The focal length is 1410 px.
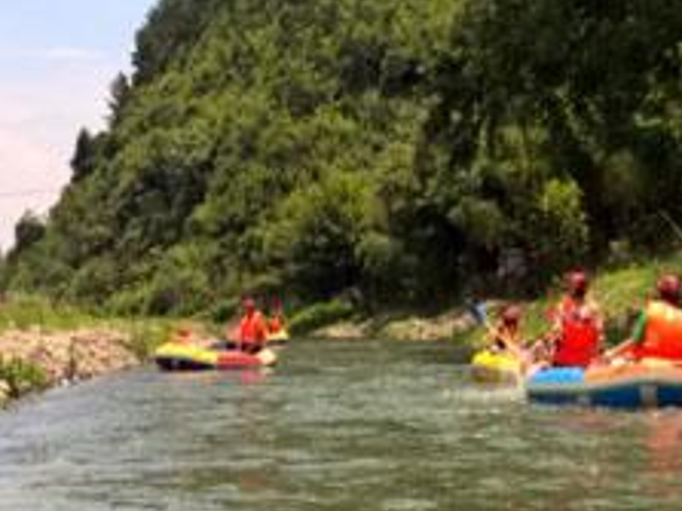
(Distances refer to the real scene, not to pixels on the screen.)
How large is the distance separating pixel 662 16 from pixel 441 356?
8.61 metres

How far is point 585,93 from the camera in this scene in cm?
2857

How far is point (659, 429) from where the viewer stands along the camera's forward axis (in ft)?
45.4

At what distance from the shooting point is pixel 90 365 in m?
29.2

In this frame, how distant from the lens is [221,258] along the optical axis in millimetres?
72145

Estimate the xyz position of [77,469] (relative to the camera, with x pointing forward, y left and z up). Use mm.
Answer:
(12292, 2331, -1903)

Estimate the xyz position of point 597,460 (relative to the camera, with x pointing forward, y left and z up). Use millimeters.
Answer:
(11722, -2067, -1667)

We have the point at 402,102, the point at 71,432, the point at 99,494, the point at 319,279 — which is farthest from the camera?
the point at 402,102

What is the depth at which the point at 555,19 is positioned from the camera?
1034 inches

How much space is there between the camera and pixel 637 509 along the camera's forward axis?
9400mm

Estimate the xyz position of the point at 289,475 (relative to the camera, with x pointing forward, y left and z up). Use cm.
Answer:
(1136, 42, -178)

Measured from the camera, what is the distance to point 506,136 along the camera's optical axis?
4459 centimetres

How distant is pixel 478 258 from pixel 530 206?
4.20 meters

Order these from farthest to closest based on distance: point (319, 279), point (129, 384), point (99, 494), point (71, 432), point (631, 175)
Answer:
point (319, 279), point (631, 175), point (129, 384), point (71, 432), point (99, 494)

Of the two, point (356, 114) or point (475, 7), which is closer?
point (475, 7)

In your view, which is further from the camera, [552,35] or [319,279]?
[319,279]

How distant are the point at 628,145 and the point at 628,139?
759mm

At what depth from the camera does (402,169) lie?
4949 centimetres

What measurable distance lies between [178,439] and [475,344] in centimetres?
1986

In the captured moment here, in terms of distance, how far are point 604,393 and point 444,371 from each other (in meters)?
8.36

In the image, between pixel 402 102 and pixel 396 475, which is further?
pixel 402 102

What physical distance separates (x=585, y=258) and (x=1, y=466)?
30584 millimetres

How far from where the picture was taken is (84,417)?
17.6m
